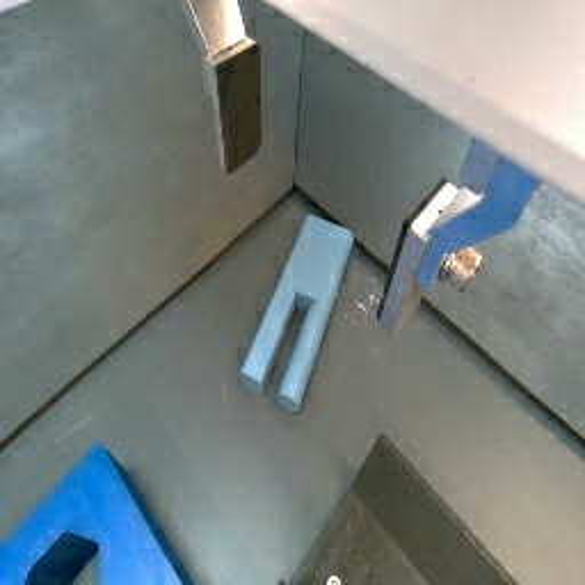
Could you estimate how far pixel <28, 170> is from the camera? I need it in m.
Roughly 0.280 m
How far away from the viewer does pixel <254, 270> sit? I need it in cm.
Roughly 36.4 cm
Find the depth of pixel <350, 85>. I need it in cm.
Roughly 37.7 cm
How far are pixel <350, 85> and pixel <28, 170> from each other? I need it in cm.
Roughly 30.3 cm
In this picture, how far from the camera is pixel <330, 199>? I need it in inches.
Roughly 15.2 in
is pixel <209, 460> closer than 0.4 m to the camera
Yes
